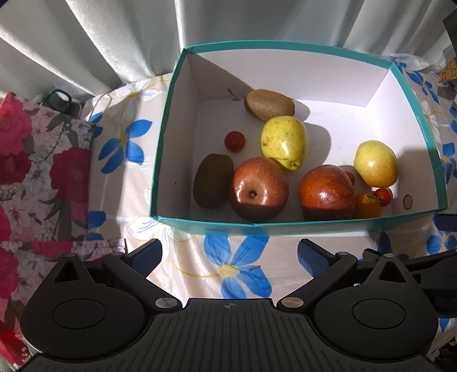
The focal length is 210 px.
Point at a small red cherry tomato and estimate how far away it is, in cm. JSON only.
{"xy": [234, 141], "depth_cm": 26.7}
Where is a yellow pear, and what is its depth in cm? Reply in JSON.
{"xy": [375, 160], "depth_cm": 21.0}
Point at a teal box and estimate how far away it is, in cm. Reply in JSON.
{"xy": [350, 97], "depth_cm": 27.5}
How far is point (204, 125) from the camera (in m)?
0.300
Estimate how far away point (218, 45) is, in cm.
21.3
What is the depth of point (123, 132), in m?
0.315
